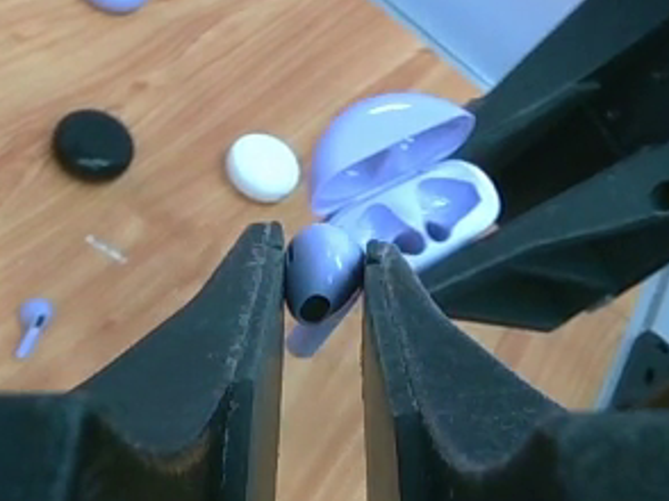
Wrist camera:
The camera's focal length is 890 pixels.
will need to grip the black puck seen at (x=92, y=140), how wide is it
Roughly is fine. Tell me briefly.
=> Close to 5 centimeters.
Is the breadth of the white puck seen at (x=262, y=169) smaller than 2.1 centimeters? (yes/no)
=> no
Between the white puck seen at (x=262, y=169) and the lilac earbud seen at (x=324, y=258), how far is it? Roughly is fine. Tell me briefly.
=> Best guess: 44 centimeters.
